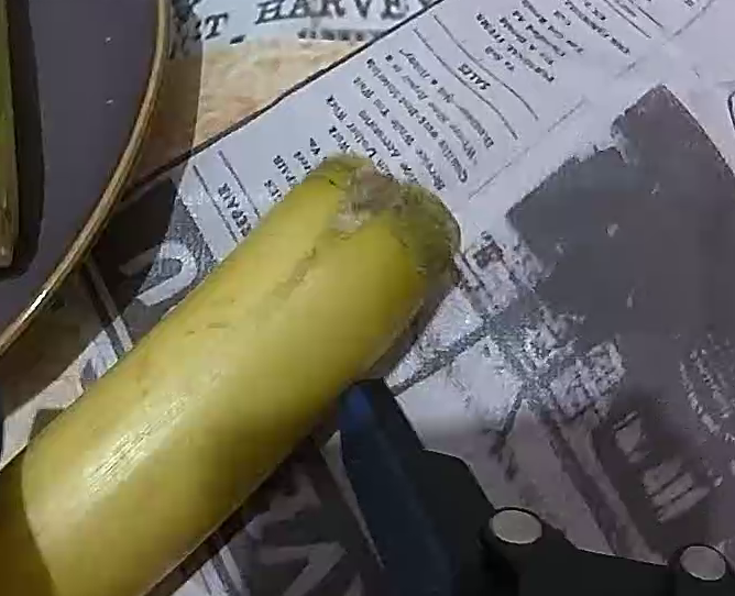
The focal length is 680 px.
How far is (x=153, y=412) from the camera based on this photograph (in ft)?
0.340

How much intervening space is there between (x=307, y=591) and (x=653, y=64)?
14.1 centimetres

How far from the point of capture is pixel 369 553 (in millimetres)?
122

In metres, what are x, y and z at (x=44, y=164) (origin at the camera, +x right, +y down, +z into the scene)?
(-0.069, -0.029, 0.132)

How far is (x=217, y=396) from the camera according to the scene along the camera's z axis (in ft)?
0.346

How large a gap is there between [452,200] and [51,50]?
0.337 feet

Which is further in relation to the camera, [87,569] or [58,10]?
[58,10]

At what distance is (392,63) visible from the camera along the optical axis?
0.509ft

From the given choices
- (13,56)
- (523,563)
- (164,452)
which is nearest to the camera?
(523,563)

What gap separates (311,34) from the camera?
15.9 cm

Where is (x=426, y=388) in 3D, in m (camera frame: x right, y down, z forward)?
(0.012, 0.018, 0.133)

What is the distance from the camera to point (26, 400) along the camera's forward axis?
126 millimetres

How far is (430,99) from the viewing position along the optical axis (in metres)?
0.152

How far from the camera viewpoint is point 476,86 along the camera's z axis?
153 mm

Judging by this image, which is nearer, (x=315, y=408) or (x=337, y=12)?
(x=315, y=408)

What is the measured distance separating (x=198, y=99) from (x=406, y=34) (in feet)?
0.176

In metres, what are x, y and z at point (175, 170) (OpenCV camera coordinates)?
(-0.043, -0.029, 0.147)

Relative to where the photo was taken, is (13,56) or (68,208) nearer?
(68,208)

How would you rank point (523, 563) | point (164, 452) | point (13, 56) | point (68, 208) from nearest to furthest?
point (523, 563)
point (164, 452)
point (68, 208)
point (13, 56)

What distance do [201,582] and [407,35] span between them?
0.130 metres

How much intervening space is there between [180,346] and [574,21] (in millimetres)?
124

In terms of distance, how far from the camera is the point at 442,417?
13.1 cm

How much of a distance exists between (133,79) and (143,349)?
6.0 centimetres
